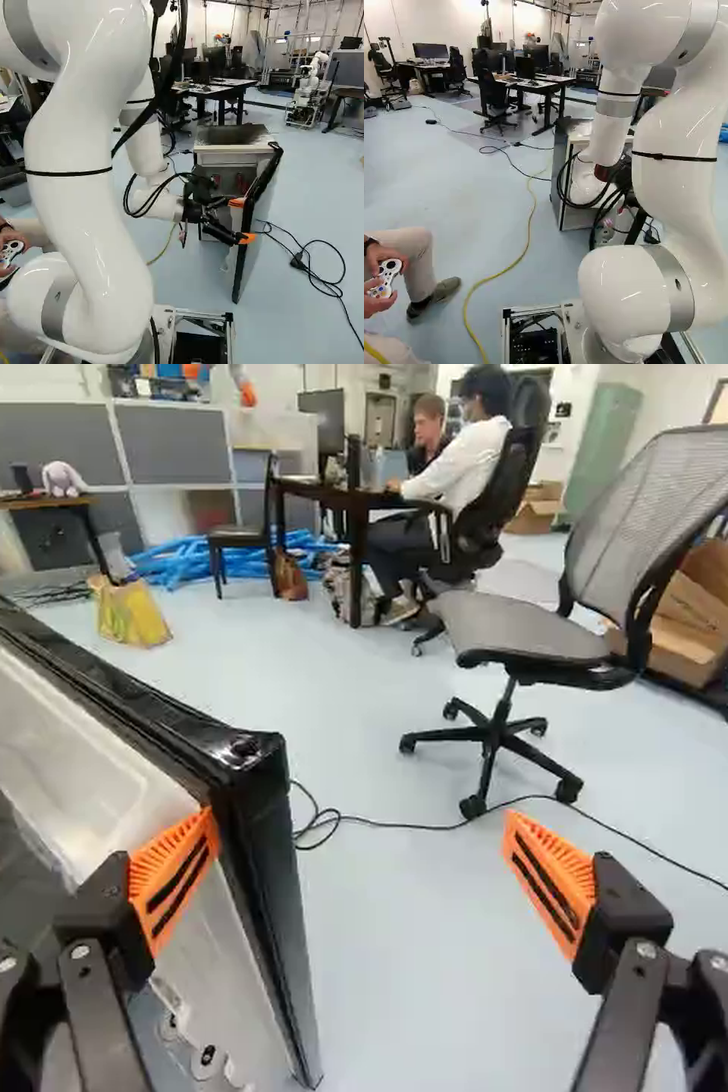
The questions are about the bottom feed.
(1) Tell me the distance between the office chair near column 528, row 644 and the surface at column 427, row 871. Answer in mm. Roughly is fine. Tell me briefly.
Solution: About 675 millimetres.
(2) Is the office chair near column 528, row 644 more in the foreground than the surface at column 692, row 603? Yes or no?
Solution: yes
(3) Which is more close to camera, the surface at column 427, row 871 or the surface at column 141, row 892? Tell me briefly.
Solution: Looks like the surface at column 141, row 892.
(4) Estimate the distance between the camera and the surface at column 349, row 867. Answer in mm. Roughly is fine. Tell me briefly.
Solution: It's about 1013 millimetres away.
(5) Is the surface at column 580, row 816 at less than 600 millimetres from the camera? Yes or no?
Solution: no
